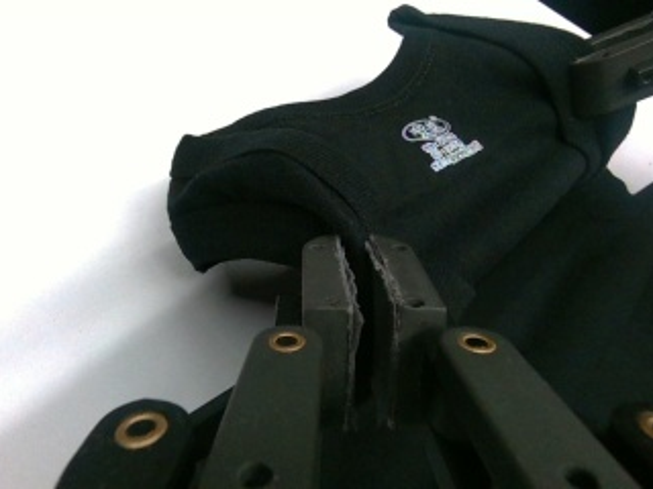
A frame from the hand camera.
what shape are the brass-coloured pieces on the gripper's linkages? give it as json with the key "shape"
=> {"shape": "ring"}
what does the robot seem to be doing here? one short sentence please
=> it seems to be folding or handling a piece of clothing.
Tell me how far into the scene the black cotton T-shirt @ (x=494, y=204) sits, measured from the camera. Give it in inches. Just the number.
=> 6.2
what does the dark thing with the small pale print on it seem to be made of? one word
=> fabric
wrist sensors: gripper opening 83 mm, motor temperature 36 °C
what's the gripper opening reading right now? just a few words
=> 83 mm
